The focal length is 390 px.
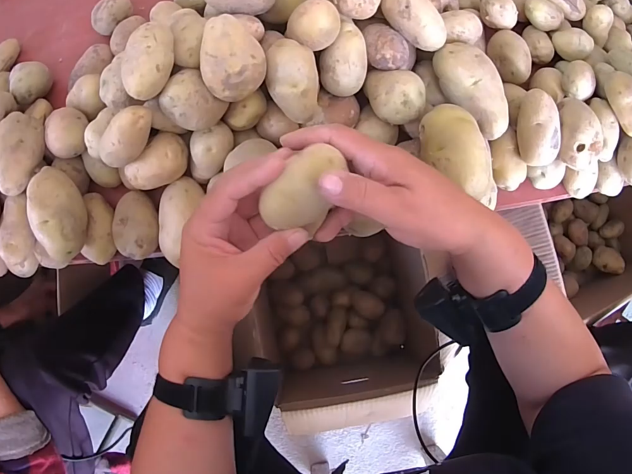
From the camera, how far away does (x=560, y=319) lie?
0.262 m

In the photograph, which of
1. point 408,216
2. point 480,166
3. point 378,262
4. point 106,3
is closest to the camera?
point 408,216

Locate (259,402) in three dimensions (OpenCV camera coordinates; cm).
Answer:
(-4.6, 14.3, 31.0)

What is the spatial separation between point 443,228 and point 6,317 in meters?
0.699

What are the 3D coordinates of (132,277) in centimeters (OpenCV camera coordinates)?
(-33.5, 8.2, 65.9)

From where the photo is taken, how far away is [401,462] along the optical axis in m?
0.775

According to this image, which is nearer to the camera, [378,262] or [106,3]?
[106,3]

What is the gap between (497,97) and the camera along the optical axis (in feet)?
1.156

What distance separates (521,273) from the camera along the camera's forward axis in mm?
259

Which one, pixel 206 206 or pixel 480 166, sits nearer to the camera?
pixel 206 206

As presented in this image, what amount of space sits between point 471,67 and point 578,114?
14.2cm

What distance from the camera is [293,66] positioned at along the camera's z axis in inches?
12.20

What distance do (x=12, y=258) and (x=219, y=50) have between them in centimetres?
32.1

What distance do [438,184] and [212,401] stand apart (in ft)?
0.773

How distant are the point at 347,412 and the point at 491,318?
38.6 centimetres

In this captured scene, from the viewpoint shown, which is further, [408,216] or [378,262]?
[378,262]

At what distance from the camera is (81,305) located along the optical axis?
0.587 m

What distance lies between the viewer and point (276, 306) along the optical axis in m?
0.775

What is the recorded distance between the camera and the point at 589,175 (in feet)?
1.313

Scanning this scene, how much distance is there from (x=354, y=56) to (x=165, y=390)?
1.140 ft

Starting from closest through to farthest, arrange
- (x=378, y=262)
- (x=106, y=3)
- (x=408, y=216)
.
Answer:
(x=408, y=216) < (x=106, y=3) < (x=378, y=262)

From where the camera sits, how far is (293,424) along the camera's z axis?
23.08 inches

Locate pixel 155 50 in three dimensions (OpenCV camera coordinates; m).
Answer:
(-0.134, -0.155, 0.280)
